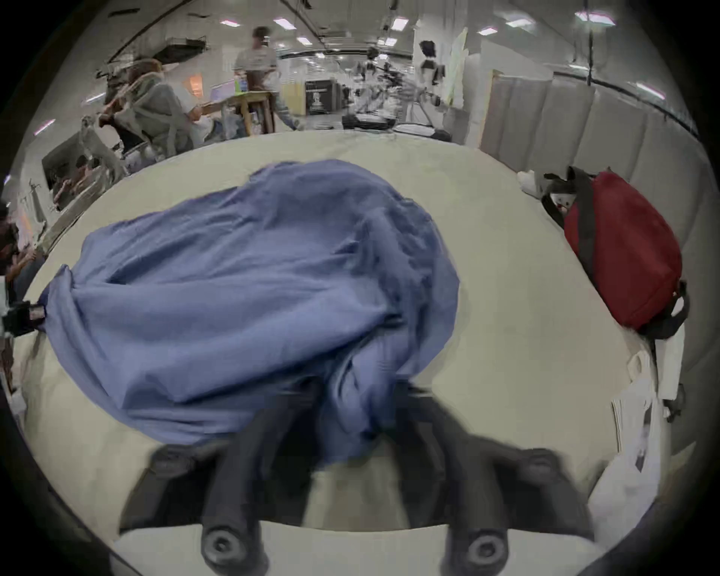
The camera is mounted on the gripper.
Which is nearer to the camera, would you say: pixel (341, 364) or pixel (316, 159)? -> pixel (341, 364)
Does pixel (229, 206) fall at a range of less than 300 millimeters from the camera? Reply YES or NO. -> YES
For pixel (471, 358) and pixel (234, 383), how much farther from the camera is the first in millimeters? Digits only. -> 28
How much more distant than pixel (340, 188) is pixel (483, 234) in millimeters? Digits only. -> 35
